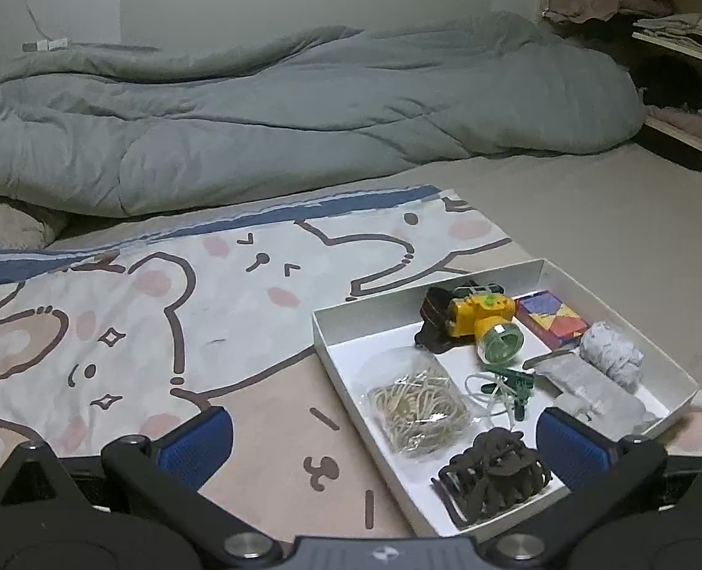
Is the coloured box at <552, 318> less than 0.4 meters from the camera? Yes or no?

No

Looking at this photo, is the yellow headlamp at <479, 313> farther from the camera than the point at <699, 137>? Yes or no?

No

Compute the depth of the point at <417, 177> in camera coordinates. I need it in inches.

Roughly 35.3 inches

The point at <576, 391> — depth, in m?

Roughly 0.397 meters

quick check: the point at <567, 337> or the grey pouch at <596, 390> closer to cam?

The grey pouch at <596, 390>

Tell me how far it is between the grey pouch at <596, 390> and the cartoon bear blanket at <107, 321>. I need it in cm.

Roughly 55.0 centimeters

